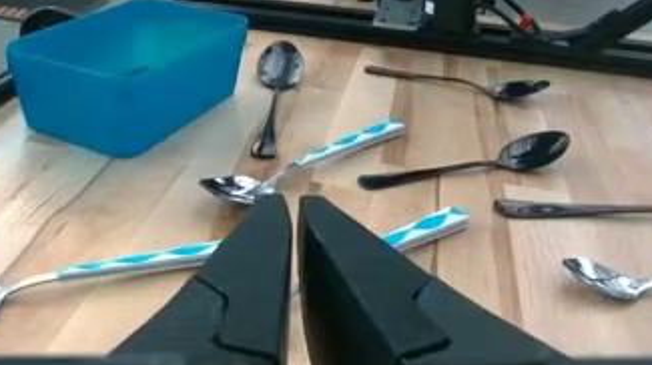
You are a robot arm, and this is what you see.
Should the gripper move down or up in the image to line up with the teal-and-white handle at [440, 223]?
down
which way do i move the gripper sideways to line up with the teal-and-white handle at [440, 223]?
right
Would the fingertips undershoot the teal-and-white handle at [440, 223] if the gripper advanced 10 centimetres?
yes
